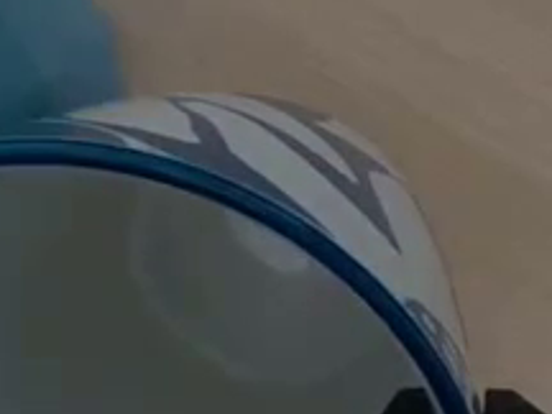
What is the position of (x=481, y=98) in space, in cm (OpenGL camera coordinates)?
(5.0, 2.6, -20.0)

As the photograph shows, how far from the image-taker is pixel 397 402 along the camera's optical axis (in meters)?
0.099

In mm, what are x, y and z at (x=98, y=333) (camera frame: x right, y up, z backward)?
(-32, -24, -158)

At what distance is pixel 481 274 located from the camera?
198 mm

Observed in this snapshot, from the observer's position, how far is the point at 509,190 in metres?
0.198

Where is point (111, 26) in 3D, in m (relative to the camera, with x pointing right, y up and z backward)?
(-0.040, 0.044, -0.218)

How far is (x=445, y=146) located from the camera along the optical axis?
0.660ft

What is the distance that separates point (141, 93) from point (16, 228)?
81 mm

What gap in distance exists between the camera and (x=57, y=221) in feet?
0.488

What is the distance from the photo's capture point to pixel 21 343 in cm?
14.7

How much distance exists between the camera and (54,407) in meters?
0.148

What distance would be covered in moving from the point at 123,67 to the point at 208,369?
8.8 centimetres

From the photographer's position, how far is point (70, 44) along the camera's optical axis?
19.1cm

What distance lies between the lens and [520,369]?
0.195 metres

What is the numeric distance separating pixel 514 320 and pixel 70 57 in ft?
0.387

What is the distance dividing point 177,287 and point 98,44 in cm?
7.3
